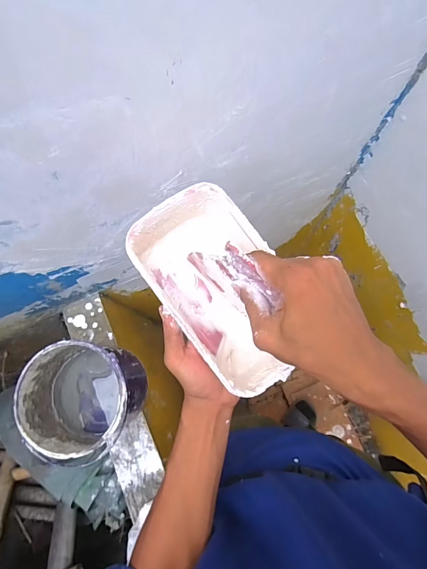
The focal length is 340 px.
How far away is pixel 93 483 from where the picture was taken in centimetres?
93.2

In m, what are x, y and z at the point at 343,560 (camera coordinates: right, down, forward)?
(0.112, 0.237, 0.290)

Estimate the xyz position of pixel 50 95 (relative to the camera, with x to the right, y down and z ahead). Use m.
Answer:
(-0.138, -0.160, 0.286)

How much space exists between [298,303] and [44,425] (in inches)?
22.94

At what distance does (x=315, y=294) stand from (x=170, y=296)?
0.18 metres

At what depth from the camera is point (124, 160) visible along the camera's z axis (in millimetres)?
401

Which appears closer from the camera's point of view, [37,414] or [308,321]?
[308,321]

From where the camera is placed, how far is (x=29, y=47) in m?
0.25

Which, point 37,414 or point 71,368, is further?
point 71,368

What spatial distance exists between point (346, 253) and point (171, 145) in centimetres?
67.4

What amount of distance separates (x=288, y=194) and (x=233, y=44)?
0.44 metres

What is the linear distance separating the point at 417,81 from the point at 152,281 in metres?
0.50

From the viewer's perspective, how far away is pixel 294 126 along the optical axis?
0.48m

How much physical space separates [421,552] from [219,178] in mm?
491

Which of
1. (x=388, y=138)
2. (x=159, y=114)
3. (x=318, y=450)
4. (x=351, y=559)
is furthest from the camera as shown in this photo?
(x=388, y=138)

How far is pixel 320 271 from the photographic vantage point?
0.23 meters

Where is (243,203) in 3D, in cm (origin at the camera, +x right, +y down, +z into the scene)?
(5.7, -15.7, 65.1)

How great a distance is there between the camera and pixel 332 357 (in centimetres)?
23.5

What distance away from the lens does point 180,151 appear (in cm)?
43.1

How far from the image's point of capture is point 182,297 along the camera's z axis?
0.37 m

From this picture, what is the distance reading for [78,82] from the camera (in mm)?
286

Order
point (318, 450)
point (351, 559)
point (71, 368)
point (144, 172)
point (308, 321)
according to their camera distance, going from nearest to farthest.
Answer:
point (308, 321)
point (351, 559)
point (144, 172)
point (318, 450)
point (71, 368)

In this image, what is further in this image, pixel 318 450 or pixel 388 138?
pixel 388 138
